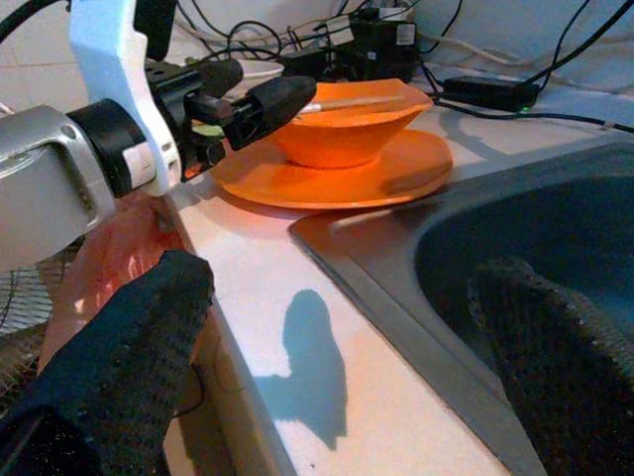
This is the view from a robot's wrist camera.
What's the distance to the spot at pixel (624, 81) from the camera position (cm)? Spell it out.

forty-seven centimetres

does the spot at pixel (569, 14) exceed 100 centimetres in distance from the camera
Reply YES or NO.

NO

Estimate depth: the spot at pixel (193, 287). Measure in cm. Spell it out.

nine centimetres

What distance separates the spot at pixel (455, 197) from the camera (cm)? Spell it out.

thirty-three centimetres

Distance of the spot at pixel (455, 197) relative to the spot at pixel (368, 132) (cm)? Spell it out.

nine centimetres

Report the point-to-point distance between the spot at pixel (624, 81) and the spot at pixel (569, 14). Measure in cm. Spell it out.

eleven centimetres

